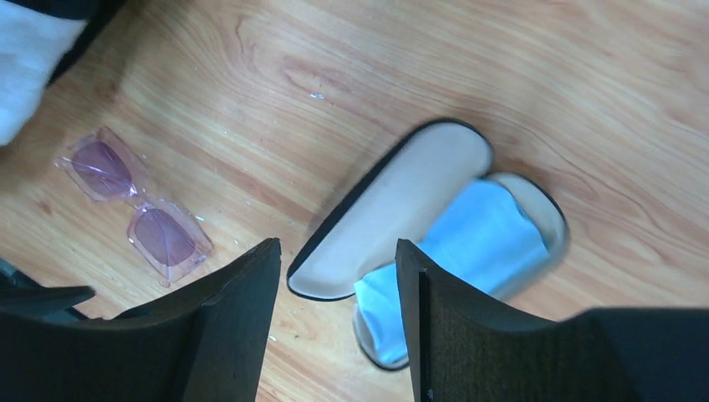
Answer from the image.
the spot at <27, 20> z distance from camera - 189 mm
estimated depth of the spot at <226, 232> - 302 mm
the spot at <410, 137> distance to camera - 226 mm
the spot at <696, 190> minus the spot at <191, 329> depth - 122 mm
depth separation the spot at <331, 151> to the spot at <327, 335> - 56 mm
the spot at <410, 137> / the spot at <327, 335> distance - 182 mm
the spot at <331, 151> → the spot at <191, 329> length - 190 mm
